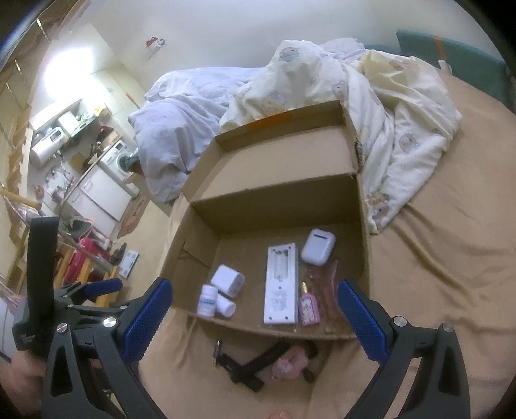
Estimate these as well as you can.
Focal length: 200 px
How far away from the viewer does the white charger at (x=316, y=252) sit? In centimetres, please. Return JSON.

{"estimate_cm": 27.5}

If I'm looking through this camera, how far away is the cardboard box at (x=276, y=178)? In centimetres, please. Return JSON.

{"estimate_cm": 27.5}

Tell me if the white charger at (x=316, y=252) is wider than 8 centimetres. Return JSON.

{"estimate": false}

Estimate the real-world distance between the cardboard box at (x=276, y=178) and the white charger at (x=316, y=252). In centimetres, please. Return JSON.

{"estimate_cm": 12.1}

